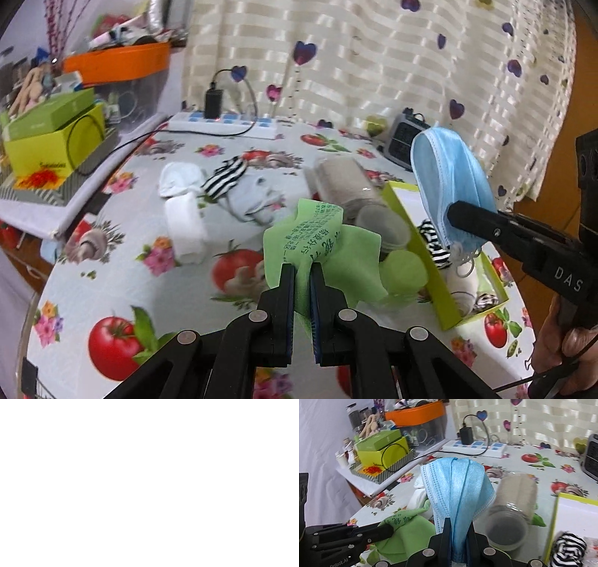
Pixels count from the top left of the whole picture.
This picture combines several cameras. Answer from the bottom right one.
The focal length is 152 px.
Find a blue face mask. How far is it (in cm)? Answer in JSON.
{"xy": [457, 489], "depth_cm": 11.0}
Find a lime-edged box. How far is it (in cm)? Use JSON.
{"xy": [583, 508], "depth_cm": 25.2}
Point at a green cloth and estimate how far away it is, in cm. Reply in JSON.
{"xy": [405, 533], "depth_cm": 16.8}
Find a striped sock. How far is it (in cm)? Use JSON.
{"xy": [567, 553], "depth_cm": 17.4}
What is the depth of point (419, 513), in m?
0.182
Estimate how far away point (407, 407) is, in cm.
56.9
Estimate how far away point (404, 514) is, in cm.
18.0
